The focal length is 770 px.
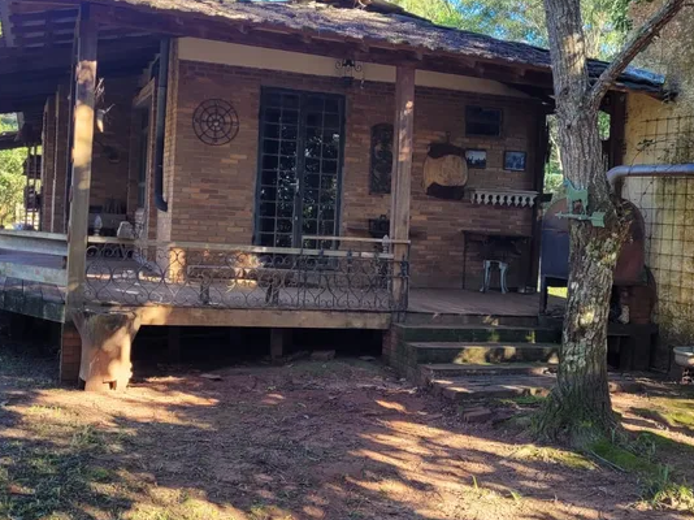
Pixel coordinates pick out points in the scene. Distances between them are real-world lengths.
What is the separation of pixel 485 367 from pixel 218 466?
124 inches

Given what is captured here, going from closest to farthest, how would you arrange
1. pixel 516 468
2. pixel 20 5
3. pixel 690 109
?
pixel 516 468 < pixel 20 5 < pixel 690 109

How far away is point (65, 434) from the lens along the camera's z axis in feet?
17.6

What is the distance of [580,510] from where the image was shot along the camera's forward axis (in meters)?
4.41

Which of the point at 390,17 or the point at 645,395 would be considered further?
the point at 390,17

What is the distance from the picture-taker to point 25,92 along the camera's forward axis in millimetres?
11684

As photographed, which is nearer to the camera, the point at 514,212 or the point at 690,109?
the point at 690,109

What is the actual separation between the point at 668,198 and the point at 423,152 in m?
3.18

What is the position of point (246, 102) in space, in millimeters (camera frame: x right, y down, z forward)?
(-1238, -1939, 9386)

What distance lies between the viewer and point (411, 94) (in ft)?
25.5

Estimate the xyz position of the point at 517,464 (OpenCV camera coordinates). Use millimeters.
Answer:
(1125, 1347, 5137)

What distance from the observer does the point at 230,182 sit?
9.36 m

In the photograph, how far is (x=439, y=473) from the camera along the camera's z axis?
4.94 m

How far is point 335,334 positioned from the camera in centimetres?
900

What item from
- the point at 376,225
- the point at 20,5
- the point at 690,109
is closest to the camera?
the point at 20,5

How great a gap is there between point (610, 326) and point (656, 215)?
1482mm

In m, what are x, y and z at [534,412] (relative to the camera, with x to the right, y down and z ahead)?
(1.42, 1.15, 5.89)

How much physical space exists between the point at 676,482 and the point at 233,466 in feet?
9.07

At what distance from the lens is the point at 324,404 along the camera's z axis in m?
6.44

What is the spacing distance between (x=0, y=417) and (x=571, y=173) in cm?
452

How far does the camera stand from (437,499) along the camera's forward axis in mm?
4506

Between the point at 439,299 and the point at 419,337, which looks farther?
the point at 439,299

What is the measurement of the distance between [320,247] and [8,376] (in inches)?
162
